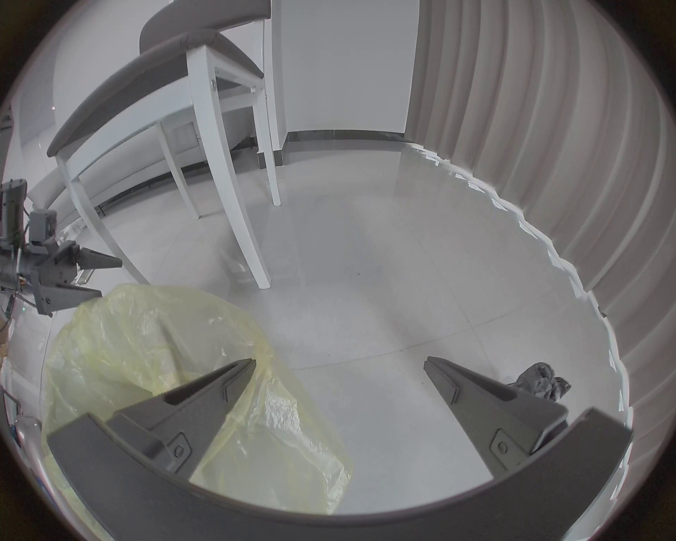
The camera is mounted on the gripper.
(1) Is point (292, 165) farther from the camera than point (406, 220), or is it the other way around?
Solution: Point (292, 165)
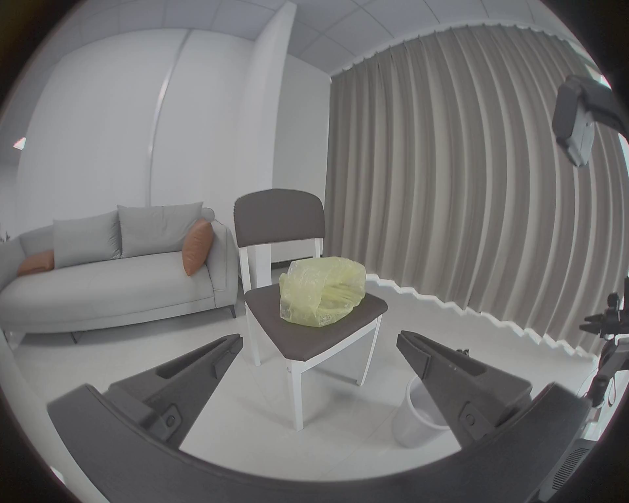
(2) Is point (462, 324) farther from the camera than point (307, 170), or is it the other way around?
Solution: Point (307, 170)
